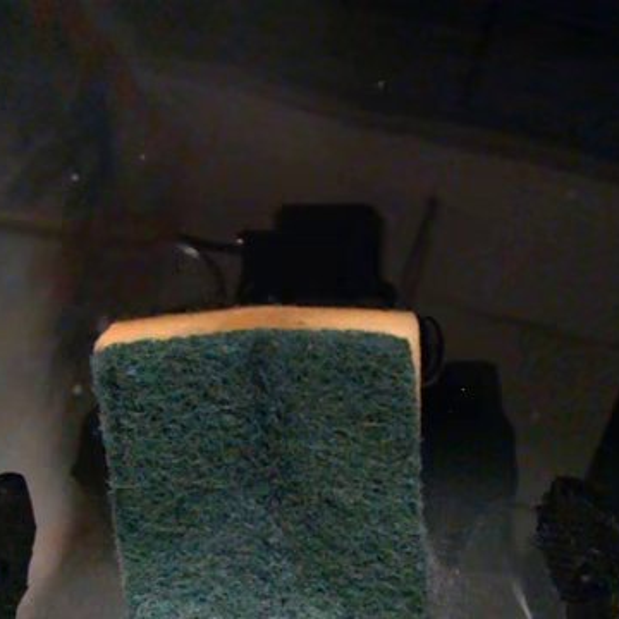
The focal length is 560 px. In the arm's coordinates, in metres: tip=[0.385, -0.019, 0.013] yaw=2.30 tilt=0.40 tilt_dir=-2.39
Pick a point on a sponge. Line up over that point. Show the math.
Sponge: at (262, 447)
Where the gripper would land: (280, 508)
Offset right in the picture ~ -0.003 m
Offset up in the picture ~ 0.012 m
Picture right, in the arm's axes = (cos(yaw), sin(yaw)) = (cos(2.30), sin(2.30)) = (-0.666, 0.746)
Picture up, in the arm's axes = (-sin(yaw), cos(yaw)) = (-0.746, -0.666)
Move = offset right * picture right + offset up * picture up = -0.003 * (-0.666, 0.746) + 0.012 * (-0.746, -0.666) = (-0.007, -0.010) m
New position = tip + move = (0.385, -0.019) + (-0.007, -0.010) = (0.378, -0.029) m
Distance to move = sqrt((-0.007)**2 + (-0.010)**2) = 0.012 m
Lined up before the move (within 0.02 m)? 0.012 < 0.02, so yes
